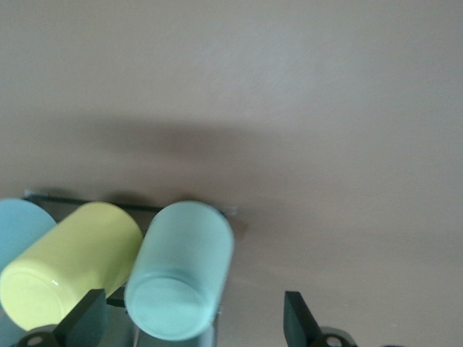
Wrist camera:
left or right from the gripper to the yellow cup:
left
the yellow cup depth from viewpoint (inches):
8.2
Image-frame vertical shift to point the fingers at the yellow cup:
up
